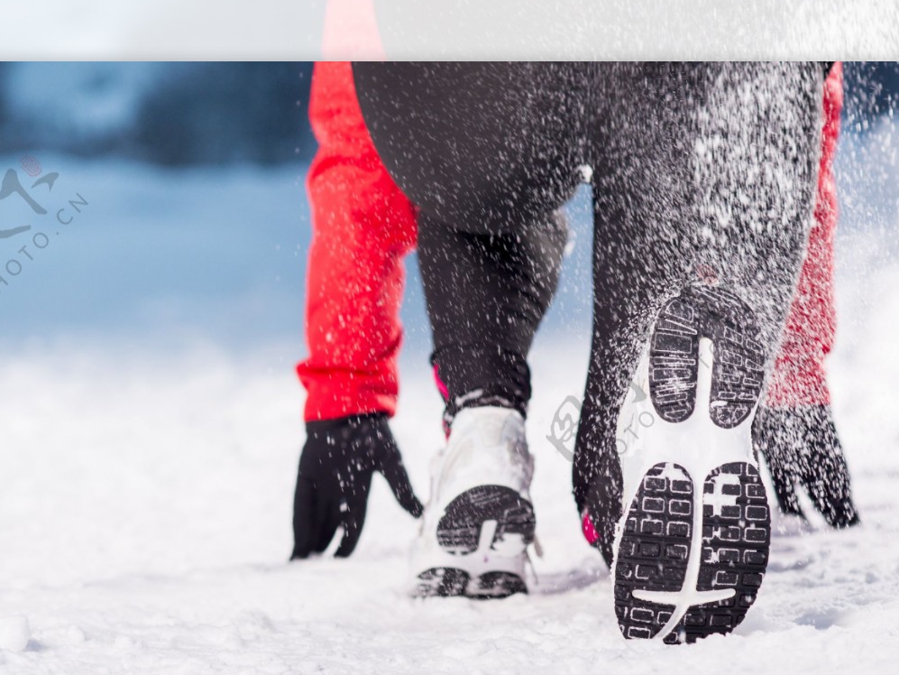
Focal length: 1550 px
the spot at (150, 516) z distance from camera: 145 cm
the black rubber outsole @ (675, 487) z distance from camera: 122 cm
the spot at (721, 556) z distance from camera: 122 cm
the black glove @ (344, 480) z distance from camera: 144 cm
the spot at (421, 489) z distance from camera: 144 cm
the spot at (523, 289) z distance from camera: 142 cm
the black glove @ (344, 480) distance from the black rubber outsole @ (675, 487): 35 cm
